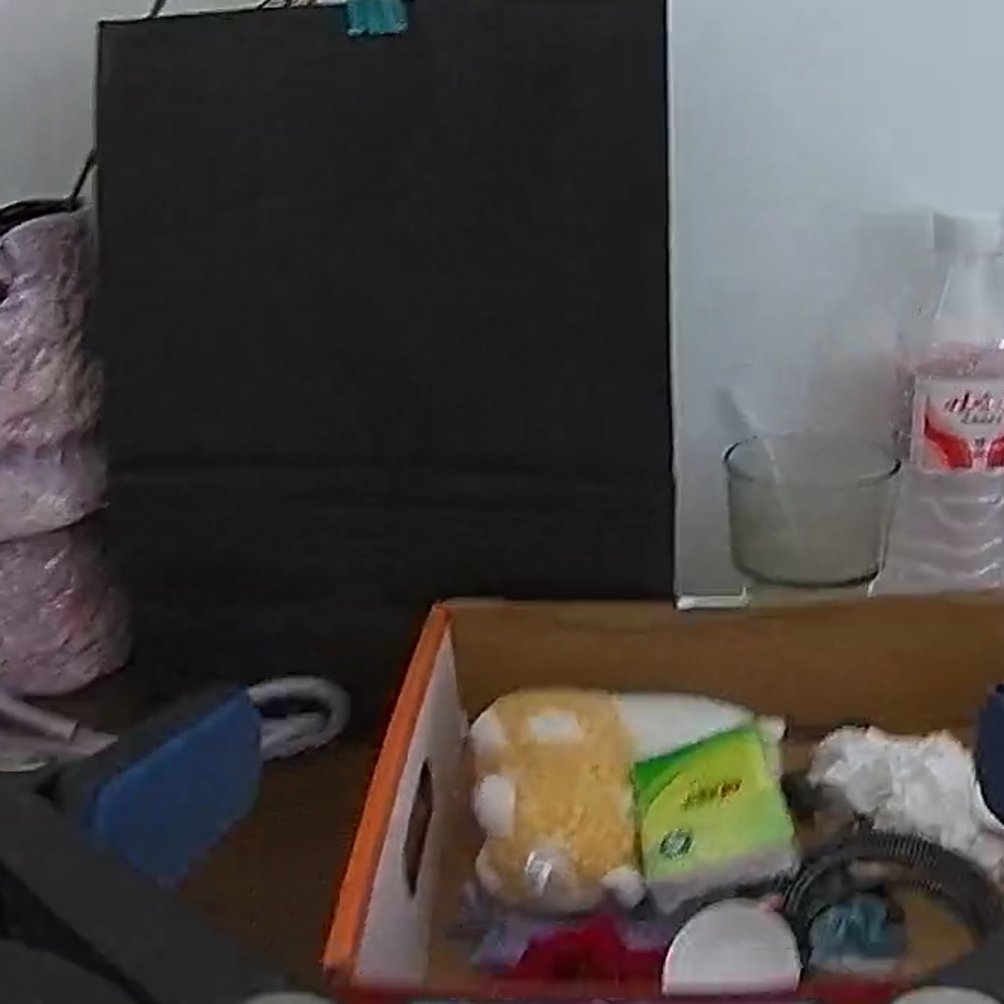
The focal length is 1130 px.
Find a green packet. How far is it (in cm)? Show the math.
Position in the image: (713, 811)
Edges: (638, 838), (781, 794)
Size in pixels = √((781 - 638)² + (838 - 794)²) = 150 px
Actual size ≈ 4.9 cm
Distance = focal length · actual size / size in pixels = 1130 · 4.9 / 150 = 36.9 cm
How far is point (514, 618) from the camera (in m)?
0.467
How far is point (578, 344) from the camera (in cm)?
44.9
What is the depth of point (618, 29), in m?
0.415
